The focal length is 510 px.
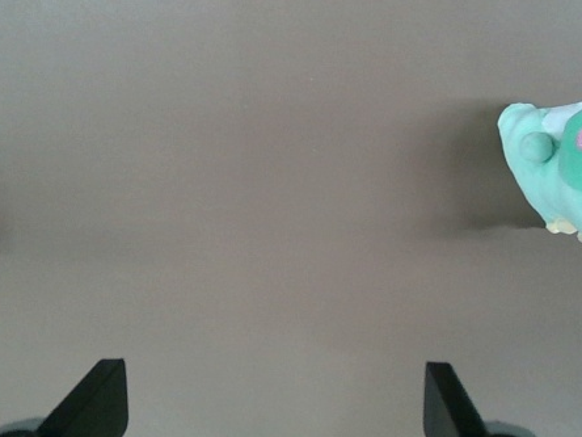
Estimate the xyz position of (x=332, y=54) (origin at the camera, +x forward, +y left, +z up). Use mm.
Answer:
(471, -39, 155)

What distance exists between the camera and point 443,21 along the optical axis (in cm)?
45.3

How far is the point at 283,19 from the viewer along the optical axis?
464mm

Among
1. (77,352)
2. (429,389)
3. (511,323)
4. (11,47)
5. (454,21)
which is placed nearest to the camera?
(429,389)

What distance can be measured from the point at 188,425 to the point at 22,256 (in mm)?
279

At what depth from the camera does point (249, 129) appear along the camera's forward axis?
0.503 m

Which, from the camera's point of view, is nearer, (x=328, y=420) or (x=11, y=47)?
(x=11, y=47)

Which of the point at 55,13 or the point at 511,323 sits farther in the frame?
the point at 511,323

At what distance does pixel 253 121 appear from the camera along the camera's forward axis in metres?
0.500

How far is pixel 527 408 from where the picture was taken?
23.32 inches

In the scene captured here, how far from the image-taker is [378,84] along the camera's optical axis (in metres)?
0.478

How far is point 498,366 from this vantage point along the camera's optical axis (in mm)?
575

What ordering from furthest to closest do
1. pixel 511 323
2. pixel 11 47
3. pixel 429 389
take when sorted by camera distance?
pixel 511 323
pixel 11 47
pixel 429 389

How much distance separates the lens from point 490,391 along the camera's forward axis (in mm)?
588

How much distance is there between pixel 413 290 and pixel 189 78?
0.321 metres

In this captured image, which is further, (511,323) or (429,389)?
(511,323)

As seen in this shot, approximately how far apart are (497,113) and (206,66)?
285 mm

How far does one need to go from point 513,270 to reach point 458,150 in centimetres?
14.8

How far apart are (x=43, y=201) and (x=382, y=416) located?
1.490 ft

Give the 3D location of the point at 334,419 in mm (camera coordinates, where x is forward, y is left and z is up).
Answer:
(619, -53, -240)

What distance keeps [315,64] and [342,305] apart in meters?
0.259

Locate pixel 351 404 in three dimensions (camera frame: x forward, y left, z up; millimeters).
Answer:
(609, -73, -220)

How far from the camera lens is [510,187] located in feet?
1.646
